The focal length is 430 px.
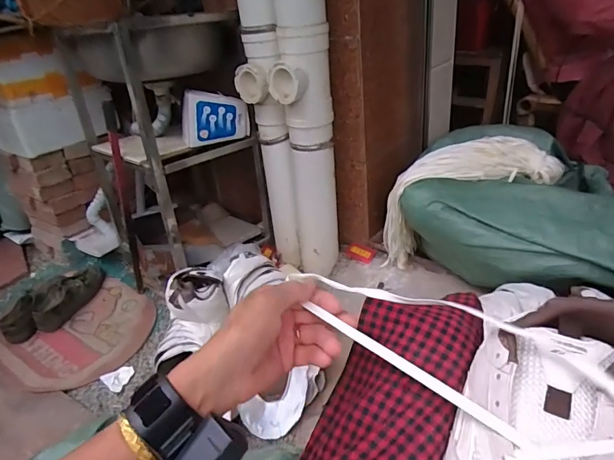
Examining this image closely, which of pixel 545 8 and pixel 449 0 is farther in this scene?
pixel 449 0

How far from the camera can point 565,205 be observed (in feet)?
2.84

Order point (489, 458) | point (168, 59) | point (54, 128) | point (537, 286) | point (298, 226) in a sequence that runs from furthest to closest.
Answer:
point (54, 128)
point (298, 226)
point (168, 59)
point (537, 286)
point (489, 458)

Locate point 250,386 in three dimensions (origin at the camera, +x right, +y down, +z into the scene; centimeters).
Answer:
(-4.4, 12.1, 33.0)

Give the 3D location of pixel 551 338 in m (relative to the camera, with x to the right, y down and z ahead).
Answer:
(0.186, 0.082, 0.326)

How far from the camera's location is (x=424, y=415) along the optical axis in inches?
13.23

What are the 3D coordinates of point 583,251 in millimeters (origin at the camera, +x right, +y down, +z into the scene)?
(532, 42, 825)

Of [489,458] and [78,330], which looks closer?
[489,458]

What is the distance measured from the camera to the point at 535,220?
853 millimetres

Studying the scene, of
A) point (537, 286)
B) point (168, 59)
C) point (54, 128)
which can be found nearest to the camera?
point (537, 286)

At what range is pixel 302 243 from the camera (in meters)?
1.23

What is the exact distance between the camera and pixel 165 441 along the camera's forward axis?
0.30 m

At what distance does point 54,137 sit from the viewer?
1378mm

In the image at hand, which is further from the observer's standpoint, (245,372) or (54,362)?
(54,362)

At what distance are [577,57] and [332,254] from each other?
0.84 meters

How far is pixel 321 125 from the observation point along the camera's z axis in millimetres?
1012

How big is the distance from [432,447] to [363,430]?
0.05m

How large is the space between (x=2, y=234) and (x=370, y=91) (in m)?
1.47

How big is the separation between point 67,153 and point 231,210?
1.861 feet

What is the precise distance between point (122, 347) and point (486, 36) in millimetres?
1381

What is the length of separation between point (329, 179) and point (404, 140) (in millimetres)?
247

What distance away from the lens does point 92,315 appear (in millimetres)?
1273

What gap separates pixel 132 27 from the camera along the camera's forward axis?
931 millimetres
